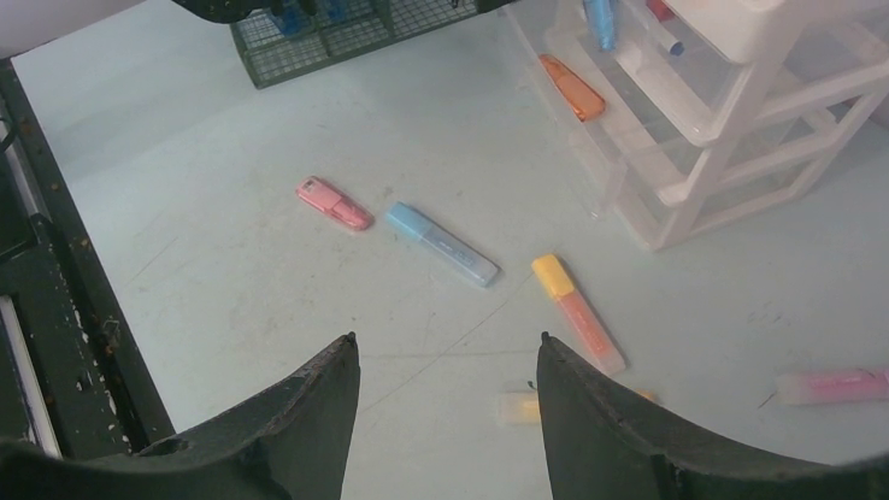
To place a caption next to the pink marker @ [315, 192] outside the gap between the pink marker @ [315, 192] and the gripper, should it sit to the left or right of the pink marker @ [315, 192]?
left
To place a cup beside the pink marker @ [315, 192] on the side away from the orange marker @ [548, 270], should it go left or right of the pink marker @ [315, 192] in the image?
left
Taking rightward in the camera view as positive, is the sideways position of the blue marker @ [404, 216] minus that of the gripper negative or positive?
negative
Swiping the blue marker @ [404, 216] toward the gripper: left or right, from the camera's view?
right
